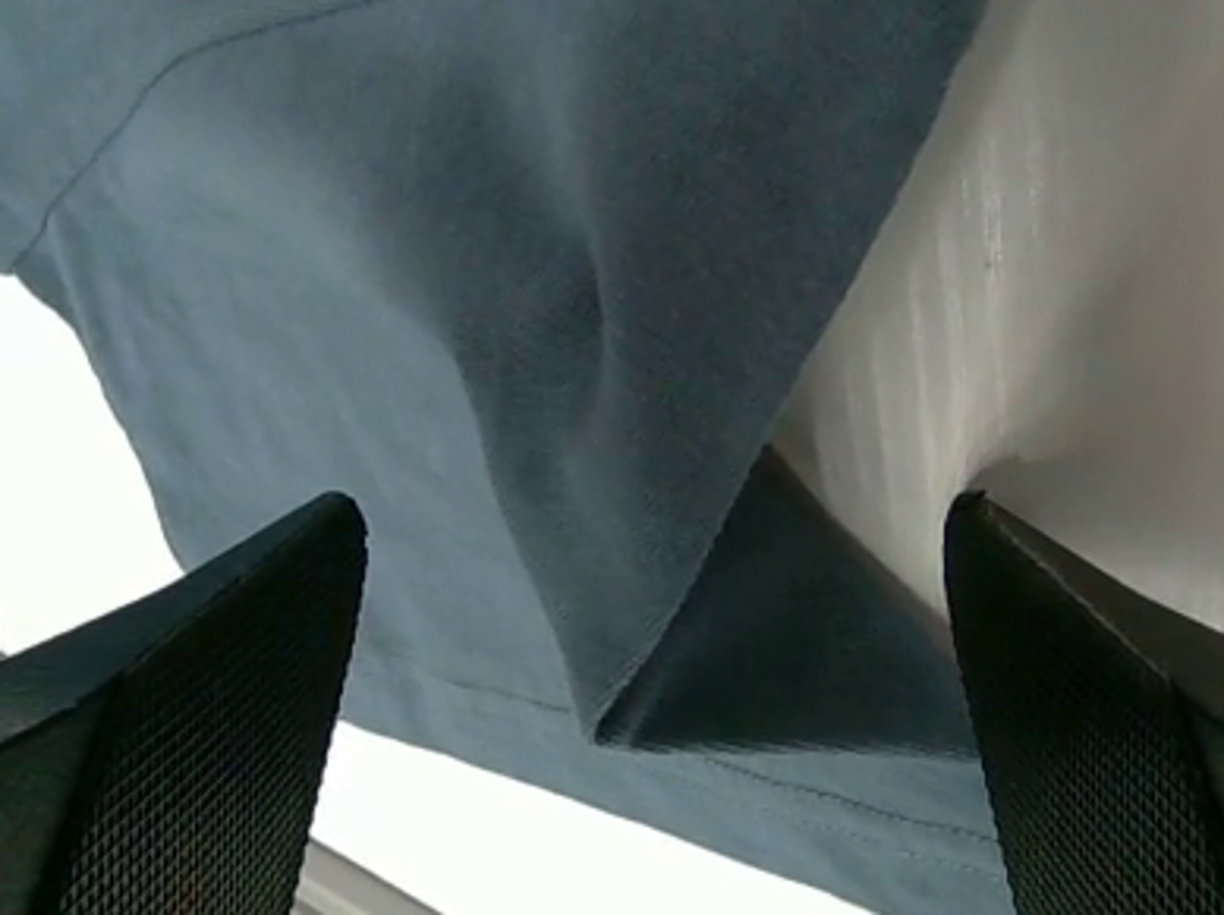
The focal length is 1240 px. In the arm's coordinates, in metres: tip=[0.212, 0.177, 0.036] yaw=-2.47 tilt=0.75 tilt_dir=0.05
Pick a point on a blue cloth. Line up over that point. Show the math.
Blue cloth: at (426, 11)
Spot straight below the gripper: (656, 487)
Gap right in the image ~ -0.050 m
Gap up in the image ~ 0.048 m
Image right, in the arm's axes = (cos(yaw), sin(yaw)) = (cos(-2.47), sin(-2.47)) = (-0.783, -0.622)
Image up, in the arm's axes = (-sin(yaw), cos(yaw)) = (0.622, -0.783)
Move = gap right * image right + gap up * image up = -0.050 * (-0.783, -0.622) + 0.048 * (0.622, -0.783) = (0.069, -0.006) m
New position = tip + move = (0.212, 0.177) + (0.069, -0.006) = (0.281, 0.171) m
Distance to move = sqrt(0.069**2 + (-0.006)**2) = 0.069 m
Lined up already (within 0.02 m)? 0.069 >= 0.02, so no
